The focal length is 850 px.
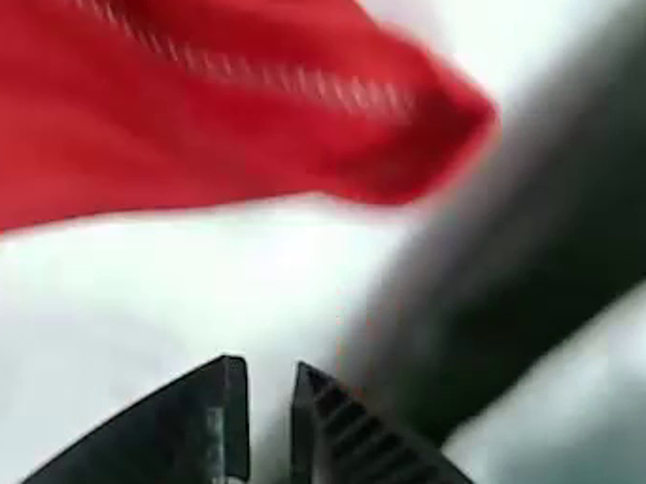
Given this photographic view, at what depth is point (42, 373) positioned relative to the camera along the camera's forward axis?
6.15 inches

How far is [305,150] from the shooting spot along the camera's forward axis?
135 millimetres

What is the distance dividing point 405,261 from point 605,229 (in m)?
0.035

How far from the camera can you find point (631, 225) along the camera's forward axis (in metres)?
0.118

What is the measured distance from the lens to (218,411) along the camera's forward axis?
12.0cm

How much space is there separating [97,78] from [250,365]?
0.187ft

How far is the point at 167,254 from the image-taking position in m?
0.145

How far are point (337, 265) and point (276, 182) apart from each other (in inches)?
0.74

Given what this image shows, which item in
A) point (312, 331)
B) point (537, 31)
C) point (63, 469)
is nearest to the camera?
point (63, 469)

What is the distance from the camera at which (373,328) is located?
5.90 inches

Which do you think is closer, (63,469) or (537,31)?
(63,469)

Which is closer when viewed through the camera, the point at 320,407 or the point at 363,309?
the point at 320,407

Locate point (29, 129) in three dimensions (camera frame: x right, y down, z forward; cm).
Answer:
(-4.7, -1.8, 13.4)

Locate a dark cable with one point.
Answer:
(616, 188)

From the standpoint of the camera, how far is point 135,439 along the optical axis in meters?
0.109

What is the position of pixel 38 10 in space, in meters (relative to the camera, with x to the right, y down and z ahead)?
(-0.043, -0.035, 0.128)

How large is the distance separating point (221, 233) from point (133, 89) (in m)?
0.027

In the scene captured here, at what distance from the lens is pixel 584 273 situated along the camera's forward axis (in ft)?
0.403
